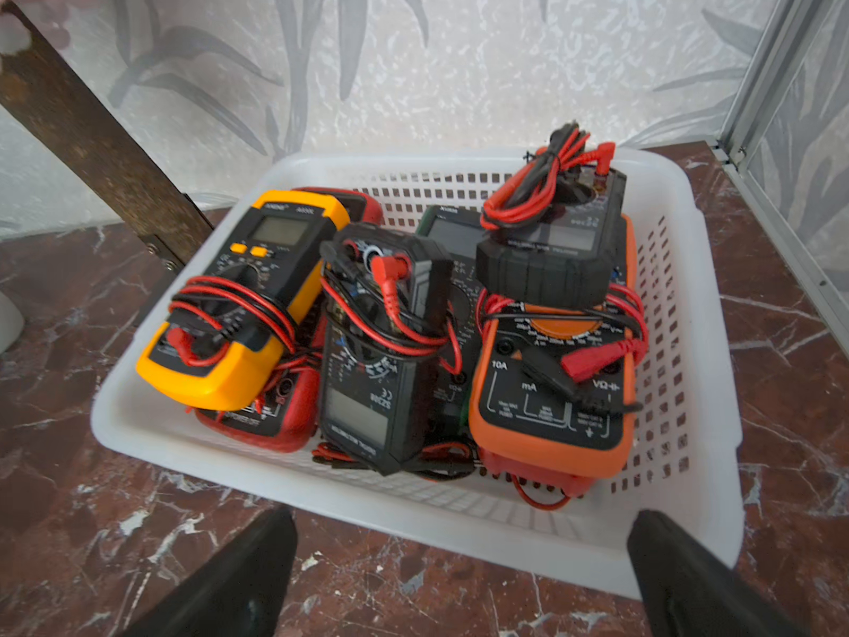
Prompt: What's the fingertip-to-target distance if the target is the basket at (700, 308)?
Response: Approx. 16.9 cm

